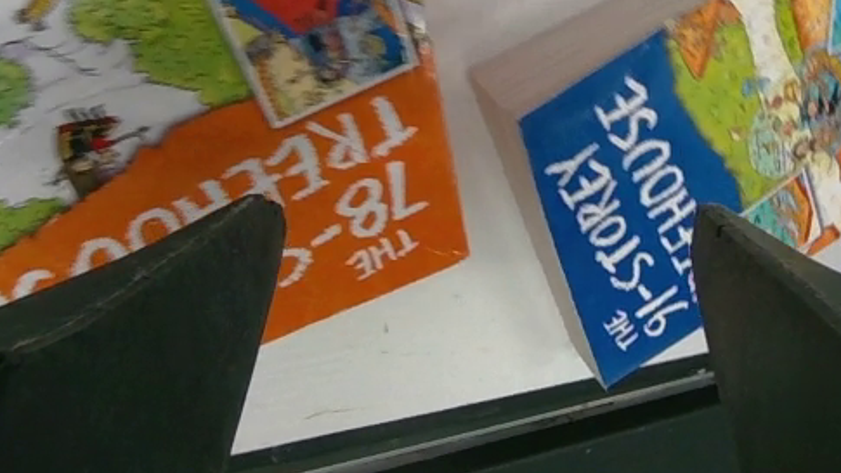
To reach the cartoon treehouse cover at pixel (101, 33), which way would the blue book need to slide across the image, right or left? Left
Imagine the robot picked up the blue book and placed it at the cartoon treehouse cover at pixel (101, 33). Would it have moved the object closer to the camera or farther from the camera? Closer
